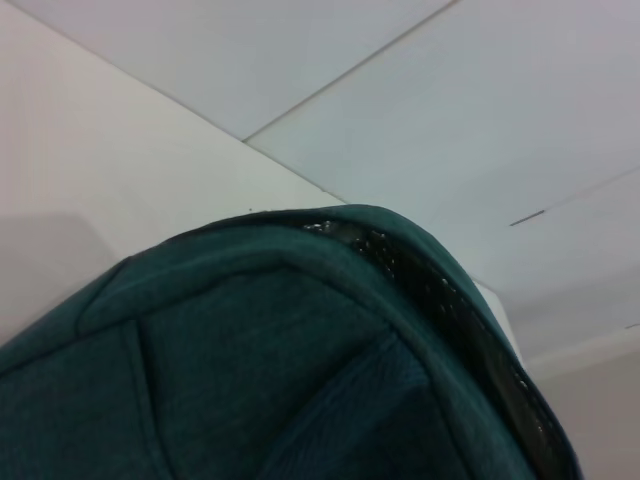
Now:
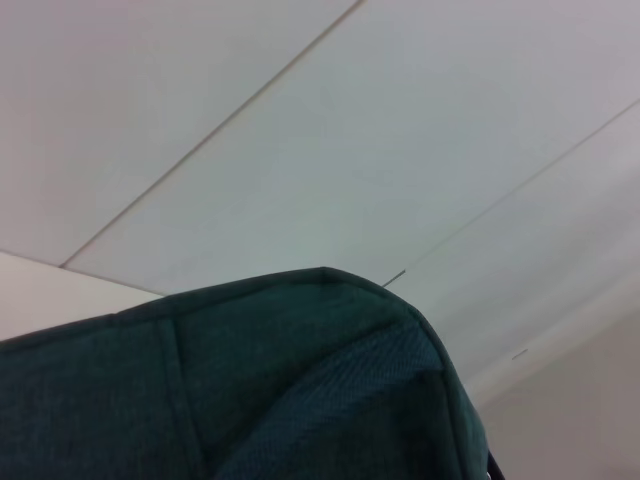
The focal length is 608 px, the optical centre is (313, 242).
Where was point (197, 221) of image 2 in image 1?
[365, 121]
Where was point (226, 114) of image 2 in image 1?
[421, 19]
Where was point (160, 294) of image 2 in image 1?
[315, 185]
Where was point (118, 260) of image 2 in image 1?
[289, 145]
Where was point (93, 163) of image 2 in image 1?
[294, 49]
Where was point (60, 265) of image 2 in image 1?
[243, 140]
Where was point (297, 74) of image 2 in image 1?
out of view
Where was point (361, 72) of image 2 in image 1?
out of view
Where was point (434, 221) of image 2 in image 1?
[590, 164]
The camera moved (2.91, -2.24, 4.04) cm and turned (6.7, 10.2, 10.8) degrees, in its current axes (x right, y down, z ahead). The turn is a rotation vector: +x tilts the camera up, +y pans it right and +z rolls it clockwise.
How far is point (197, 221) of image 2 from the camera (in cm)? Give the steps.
Same point in image 1: (365, 121)
Lens distortion: small
Without the rotation = (365, 121) rotated by (-6.7, -10.2, -10.8) degrees = (240, 196)
Disparity in x = 240 − 197 = 43 px
Pixels from centre = 240 − 313 = -73 px
Depth = (focal length × move right − pixels from centre × move ahead) ÷ disparity = (608 × 2.91 − (-73) × 4.04) ÷ 43 = (1769.28 − (-294.92)) ÷ 43 = 2064.2 ÷ 43 = 48.0 cm
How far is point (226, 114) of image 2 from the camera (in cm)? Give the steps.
Same point in image 1: (421, 19)
Lens distortion: small
Without the rotation = (421, 19) rotated by (-6.7, -10.2, -10.8) degrees = (275, 93)
Disparity in x = 275 − 226 = 49 px
Pixels from centre = 275 − 313 = -38 px
Depth = (focal length × move right − pixels from centre × move ahead) ÷ disparity = (608 × 2.91 − (-38) × 4.04) ÷ 49 = (1769.28 − (-153.52)) ÷ 49 = 1922.8 ÷ 49 = 39.2 cm
